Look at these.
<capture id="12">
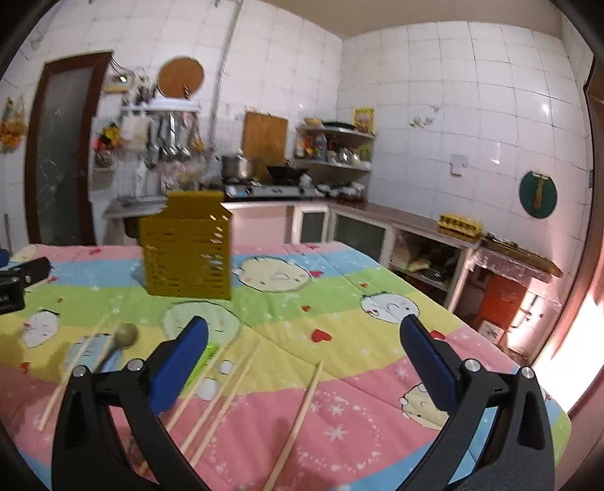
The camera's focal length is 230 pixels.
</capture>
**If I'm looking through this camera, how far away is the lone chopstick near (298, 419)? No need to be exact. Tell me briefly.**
Roughly 17 centimeters.

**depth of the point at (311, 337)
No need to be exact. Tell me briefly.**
About 29 centimeters from the camera.

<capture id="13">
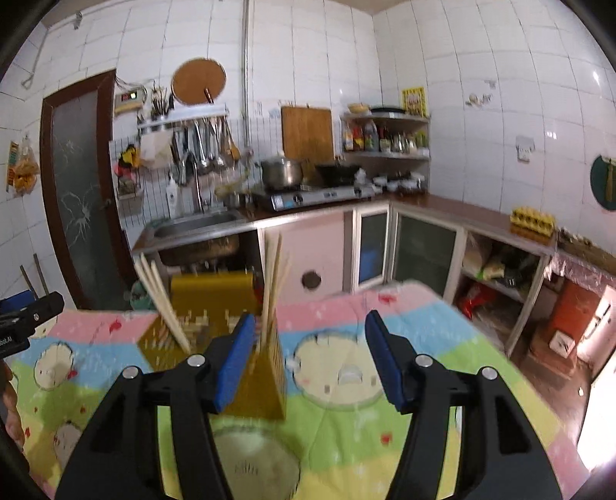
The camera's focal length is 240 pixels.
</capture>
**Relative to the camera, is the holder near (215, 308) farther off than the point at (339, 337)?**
No.

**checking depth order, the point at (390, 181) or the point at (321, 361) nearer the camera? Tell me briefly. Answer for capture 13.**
The point at (321, 361).

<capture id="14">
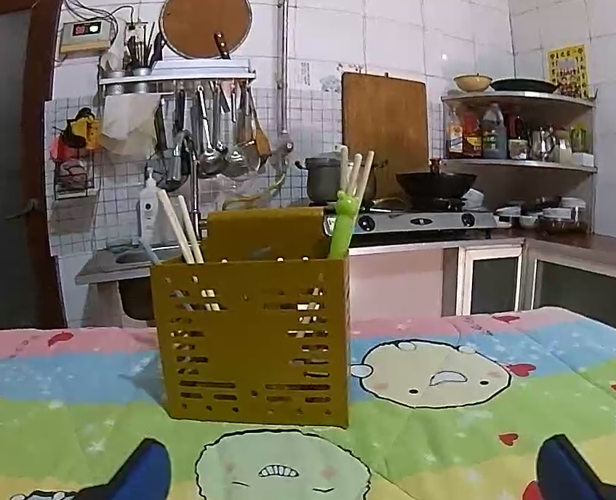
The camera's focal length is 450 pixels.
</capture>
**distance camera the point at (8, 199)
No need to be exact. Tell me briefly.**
146 centimeters.

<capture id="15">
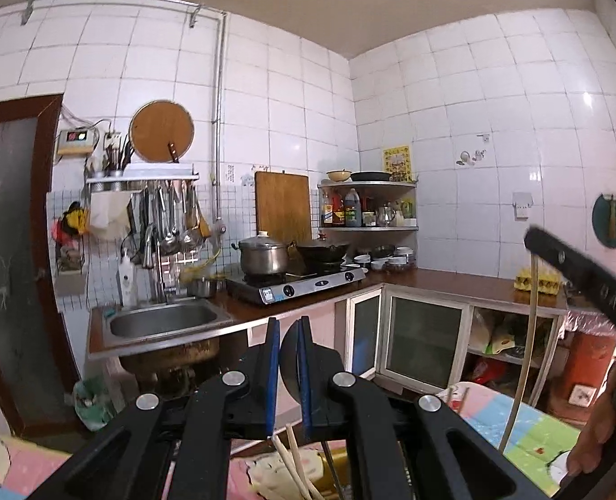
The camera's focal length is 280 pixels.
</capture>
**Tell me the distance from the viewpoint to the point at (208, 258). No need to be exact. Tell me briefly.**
Somewhere near 145 centimeters.

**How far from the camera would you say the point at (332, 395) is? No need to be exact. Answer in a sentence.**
I'd say 7 centimeters.

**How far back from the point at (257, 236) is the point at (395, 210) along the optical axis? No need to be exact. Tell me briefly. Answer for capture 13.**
35 centimeters.

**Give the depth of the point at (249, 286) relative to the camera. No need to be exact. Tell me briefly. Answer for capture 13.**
25 centimeters.

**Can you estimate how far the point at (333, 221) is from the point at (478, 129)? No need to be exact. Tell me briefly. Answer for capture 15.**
Roughly 129 centimeters.

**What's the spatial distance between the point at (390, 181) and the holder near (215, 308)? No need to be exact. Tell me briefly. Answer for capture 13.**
Just about 195 centimeters.

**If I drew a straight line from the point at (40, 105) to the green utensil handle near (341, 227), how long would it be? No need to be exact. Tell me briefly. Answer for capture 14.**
About 162 centimeters.

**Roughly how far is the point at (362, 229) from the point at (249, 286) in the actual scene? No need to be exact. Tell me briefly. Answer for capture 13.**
Roughly 129 centimeters.

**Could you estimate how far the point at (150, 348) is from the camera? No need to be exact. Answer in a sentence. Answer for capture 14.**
It's 49 centimeters away.

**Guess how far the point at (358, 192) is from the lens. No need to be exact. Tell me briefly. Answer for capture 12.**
201 centimeters, roughly.

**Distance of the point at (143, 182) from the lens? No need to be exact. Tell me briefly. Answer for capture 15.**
Roughly 116 centimeters.

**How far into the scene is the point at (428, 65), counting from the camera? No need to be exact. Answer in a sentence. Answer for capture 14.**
The camera is 201 centimeters from the point at (428, 65).

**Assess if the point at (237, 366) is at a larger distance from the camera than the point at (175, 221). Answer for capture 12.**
No.

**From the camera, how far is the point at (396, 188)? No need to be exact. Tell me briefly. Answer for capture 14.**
178 centimeters, roughly.

